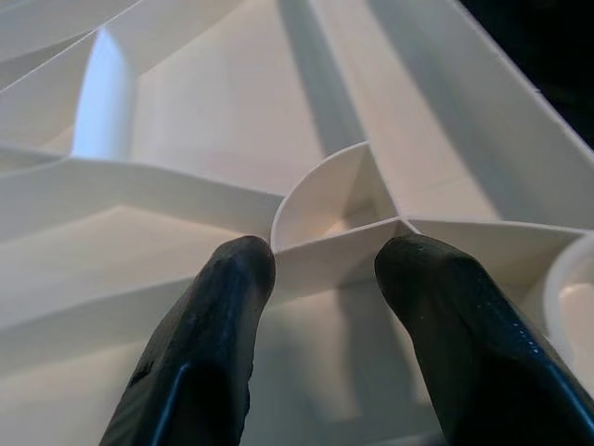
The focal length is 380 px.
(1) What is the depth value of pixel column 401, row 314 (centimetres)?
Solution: Depth: 9.2cm.
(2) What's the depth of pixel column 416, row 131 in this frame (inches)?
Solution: I'd estimate 5.3in.
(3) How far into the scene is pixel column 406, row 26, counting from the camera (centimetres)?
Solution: Pixel column 406, row 26 sits about 16.4cm away.
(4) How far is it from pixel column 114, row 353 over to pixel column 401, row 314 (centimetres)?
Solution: It comes to 8.5cm.
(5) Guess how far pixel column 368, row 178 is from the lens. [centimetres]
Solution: Its depth is about 12.3cm.
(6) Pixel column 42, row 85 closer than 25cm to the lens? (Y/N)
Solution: Y
